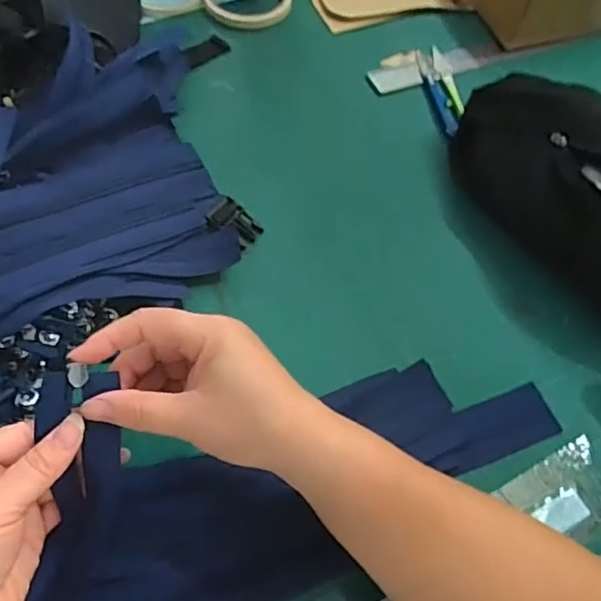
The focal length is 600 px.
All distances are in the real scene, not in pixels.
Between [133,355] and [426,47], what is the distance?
0.464 meters

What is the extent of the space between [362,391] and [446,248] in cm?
14.5

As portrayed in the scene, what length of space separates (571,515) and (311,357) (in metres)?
0.200

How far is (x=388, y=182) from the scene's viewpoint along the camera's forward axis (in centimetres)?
53.0

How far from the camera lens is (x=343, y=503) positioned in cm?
29.6

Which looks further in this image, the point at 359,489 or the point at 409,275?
the point at 409,275

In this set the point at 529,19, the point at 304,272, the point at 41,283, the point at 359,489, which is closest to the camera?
the point at 359,489

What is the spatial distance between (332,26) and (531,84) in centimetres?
21.3

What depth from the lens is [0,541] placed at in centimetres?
26.8

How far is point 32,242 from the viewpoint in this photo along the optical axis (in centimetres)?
40.6

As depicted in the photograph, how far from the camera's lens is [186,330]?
298mm

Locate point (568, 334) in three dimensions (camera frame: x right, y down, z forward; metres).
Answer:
(0.197, 0.027, 0.460)

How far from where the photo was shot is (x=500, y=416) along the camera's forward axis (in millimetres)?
429

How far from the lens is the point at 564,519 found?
0.393 metres

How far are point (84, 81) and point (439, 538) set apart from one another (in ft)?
1.304

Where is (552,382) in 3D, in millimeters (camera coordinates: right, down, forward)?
(179, 61, 442)

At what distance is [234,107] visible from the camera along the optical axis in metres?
0.563

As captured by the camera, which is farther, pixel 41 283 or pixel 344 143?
pixel 344 143

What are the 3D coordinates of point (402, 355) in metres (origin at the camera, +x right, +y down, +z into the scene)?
(0.074, 0.042, 0.442)

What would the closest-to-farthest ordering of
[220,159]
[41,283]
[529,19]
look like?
1. [41,283]
2. [220,159]
3. [529,19]

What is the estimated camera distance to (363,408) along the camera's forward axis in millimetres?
420

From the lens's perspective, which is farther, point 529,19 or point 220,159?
point 529,19

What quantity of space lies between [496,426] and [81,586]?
0.952 ft
